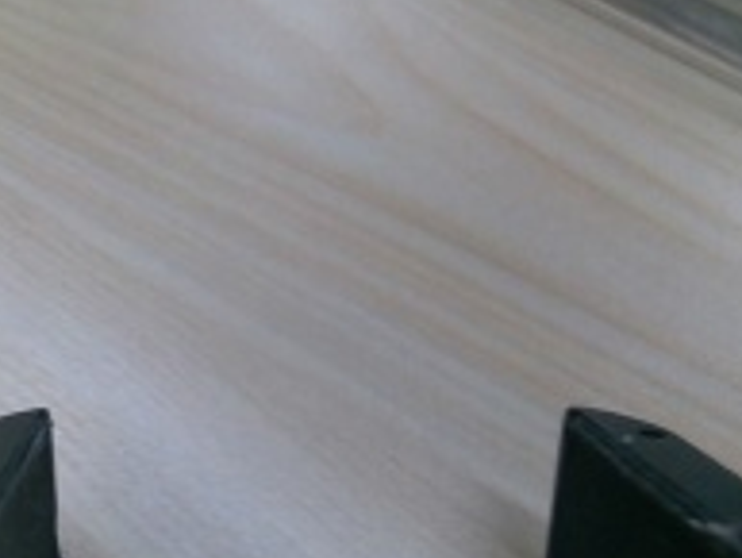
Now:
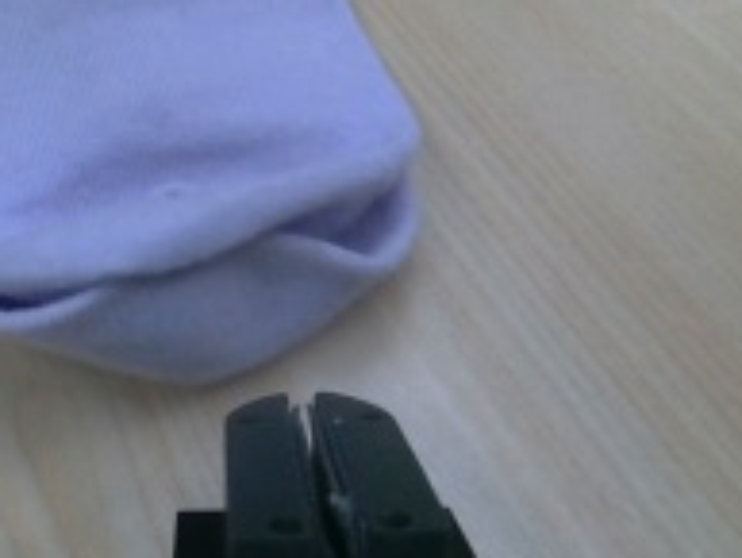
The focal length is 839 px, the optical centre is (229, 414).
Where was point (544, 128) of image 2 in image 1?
out of view
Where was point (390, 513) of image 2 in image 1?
on the gripper
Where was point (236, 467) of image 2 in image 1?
on the gripper
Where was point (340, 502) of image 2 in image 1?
on the gripper
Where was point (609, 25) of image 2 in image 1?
out of view
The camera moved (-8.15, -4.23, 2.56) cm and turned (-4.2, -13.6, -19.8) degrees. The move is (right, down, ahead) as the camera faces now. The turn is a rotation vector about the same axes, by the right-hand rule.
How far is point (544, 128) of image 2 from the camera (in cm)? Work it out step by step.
In image 1: out of view, so can't triangulate
Estimated depth ≈ 13.7 cm
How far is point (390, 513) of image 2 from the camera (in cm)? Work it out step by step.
In image 1: it moves with the camera, so can't triangulate
Estimated depth ≈ 7.1 cm
